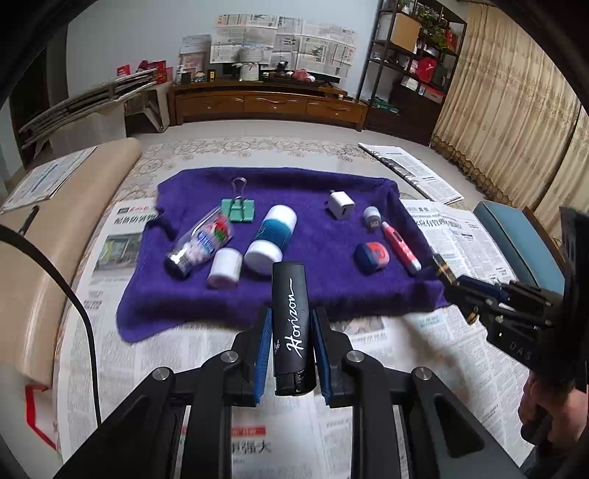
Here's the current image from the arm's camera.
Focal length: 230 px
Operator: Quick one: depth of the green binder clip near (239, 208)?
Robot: 27.1 cm or so.
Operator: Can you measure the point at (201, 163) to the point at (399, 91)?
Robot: Approximately 257.5 cm.
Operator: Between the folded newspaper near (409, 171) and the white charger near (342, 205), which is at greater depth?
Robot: The farther one is the folded newspaper.
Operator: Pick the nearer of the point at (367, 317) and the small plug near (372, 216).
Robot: The point at (367, 317) is closer.
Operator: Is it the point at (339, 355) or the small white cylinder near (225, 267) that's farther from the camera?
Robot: The small white cylinder near (225, 267), by depth.
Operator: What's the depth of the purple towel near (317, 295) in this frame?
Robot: Approximately 18.7 cm.
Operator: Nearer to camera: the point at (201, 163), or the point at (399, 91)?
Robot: The point at (201, 163) is in front.
